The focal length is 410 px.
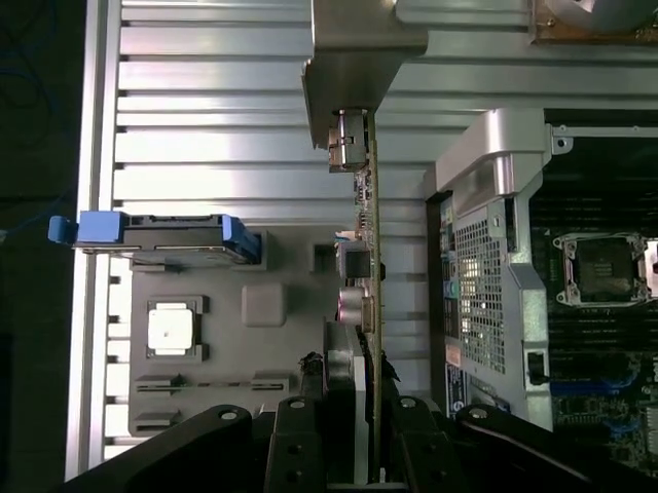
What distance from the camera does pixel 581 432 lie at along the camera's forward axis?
0.392 metres

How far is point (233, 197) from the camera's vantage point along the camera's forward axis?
424mm

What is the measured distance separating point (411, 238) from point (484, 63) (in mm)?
216

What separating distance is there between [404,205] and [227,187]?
187mm

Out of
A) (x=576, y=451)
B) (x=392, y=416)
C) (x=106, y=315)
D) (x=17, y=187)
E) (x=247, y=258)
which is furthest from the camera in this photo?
(x=17, y=187)

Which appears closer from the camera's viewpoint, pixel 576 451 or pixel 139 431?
pixel 576 451

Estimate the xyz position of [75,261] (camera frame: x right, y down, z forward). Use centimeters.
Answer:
(-25.9, 1.0, 41.1)

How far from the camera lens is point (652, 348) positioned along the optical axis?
400 millimetres

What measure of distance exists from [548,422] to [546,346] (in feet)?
0.151

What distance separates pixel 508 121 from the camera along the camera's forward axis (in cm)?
26.3

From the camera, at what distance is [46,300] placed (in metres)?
1.209

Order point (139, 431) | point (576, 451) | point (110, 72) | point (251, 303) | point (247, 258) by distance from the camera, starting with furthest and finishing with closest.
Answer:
1. point (110, 72)
2. point (139, 431)
3. point (247, 258)
4. point (251, 303)
5. point (576, 451)

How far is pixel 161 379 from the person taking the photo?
380 mm

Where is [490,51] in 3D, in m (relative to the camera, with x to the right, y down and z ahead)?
(0.182, -0.223, 0.449)

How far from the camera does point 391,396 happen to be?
11.5 centimetres

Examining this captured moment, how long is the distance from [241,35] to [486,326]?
1.284 feet

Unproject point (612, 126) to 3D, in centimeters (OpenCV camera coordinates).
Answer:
(18.8, -8.3, 26.5)

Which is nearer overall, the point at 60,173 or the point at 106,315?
the point at 106,315

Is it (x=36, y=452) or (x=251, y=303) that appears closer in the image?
(x=251, y=303)

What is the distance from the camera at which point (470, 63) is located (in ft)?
1.465

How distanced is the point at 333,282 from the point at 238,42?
284 mm

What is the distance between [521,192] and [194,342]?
12.32 inches

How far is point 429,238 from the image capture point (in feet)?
1.337
